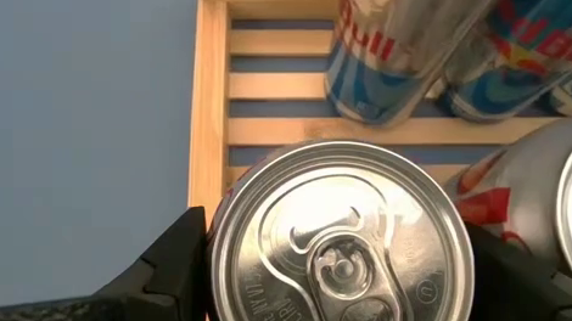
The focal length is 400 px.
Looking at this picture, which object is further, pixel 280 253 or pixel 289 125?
pixel 289 125

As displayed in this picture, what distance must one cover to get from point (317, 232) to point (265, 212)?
0.038ft

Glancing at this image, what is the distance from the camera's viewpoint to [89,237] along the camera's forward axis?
0.708ft

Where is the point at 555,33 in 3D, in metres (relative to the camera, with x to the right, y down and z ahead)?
(0.096, -0.045, 0.135)

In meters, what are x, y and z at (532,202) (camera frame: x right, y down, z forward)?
(0.060, 0.010, 0.091)

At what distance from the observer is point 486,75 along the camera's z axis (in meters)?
0.175

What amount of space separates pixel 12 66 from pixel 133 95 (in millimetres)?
75

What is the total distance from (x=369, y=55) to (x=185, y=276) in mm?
110

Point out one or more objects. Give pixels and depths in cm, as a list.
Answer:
- silver-topped can [340,263]: 7.9 cm

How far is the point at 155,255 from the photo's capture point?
0.245ft

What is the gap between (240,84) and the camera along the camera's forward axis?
0.737 feet

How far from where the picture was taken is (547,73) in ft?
0.510

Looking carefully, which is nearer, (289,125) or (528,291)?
(528,291)

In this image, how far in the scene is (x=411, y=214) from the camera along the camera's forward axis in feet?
0.269

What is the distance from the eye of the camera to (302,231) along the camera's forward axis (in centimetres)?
8.2

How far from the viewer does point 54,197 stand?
0.222 m

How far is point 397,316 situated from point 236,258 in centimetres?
3.4

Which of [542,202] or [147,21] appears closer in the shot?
[542,202]
